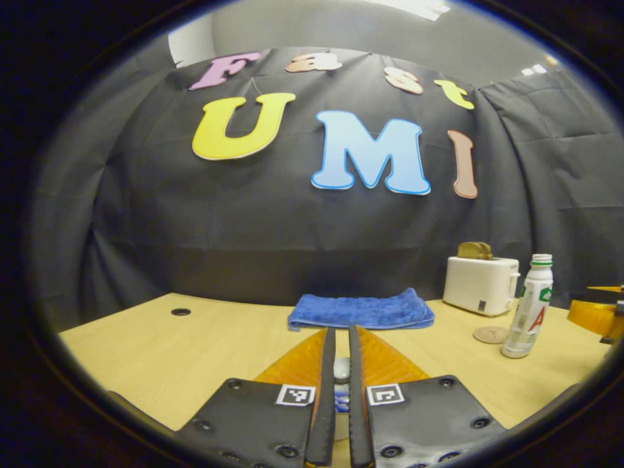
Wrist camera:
Operator: Distance of point <384, 353> from the lens, in inches?
Robot: Roughly 3.2 inches from the viewpoint.
Operator: How far does the camera sit from point <310, 234>, in inches?
Robot: I'd estimate 23.0 inches.
Operator: How far back is point <407, 169> relative to point <263, 337>, as seen by the camera, in inches?
Robot: Close to 8.1 inches.
Operator: In this photo, does point <267, 214> lie less than 10 inches from the point the shot was taken from? Yes or no?
Robot: No.
Operator: How far away from the viewer does point <189, 283> sit, in inches?
Robot: 23.6 inches.
Operator: From the camera, how far is point <246, 285>, in inches?
Robot: The depth is 23.4 inches.
